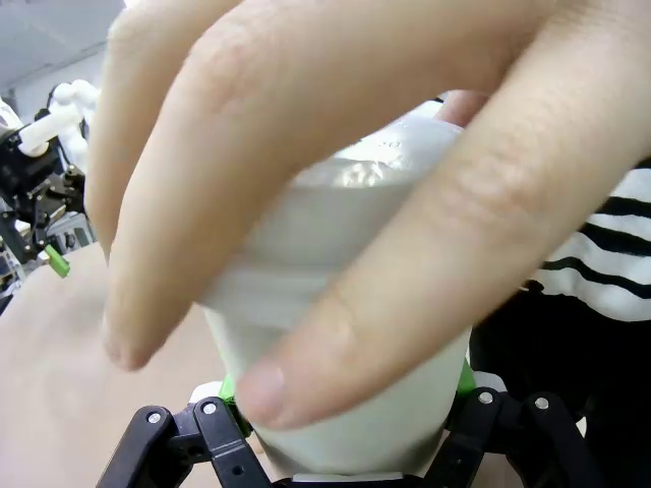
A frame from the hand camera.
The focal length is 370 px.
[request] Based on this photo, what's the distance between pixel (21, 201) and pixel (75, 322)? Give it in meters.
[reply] About 0.190 m
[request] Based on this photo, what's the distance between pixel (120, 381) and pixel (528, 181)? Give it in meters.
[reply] About 0.373 m
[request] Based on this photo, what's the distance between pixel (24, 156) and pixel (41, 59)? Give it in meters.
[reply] About 5.587 m
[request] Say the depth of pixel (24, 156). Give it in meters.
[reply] About 0.296 m
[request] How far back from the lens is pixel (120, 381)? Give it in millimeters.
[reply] About 306 mm
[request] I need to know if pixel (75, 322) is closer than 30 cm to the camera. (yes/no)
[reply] No
